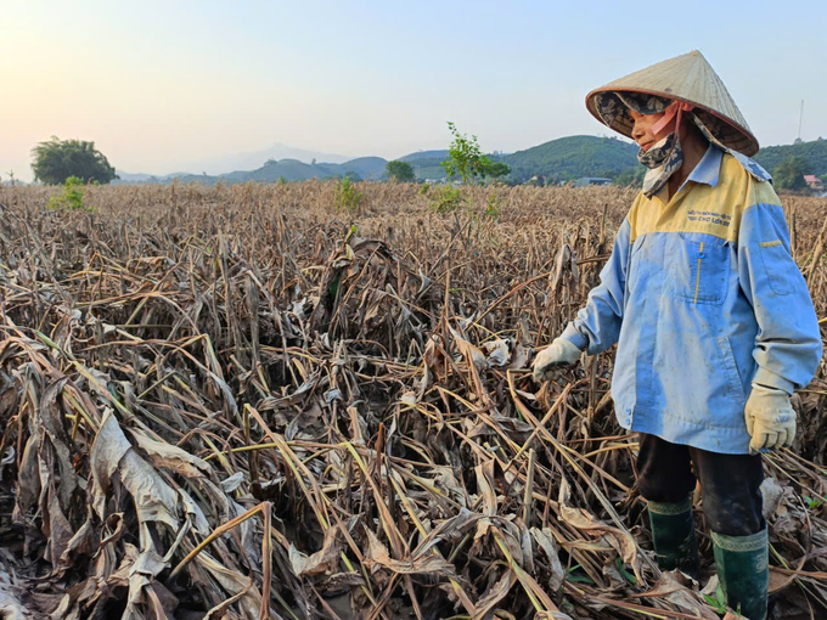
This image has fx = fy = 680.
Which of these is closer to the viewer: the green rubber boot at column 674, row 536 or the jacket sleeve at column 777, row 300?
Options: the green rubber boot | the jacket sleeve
the jacket sleeve
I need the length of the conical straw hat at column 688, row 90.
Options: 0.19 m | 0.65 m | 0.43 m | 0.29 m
0.43 m
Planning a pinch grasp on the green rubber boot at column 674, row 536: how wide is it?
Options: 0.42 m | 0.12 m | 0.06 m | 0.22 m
0.12 m
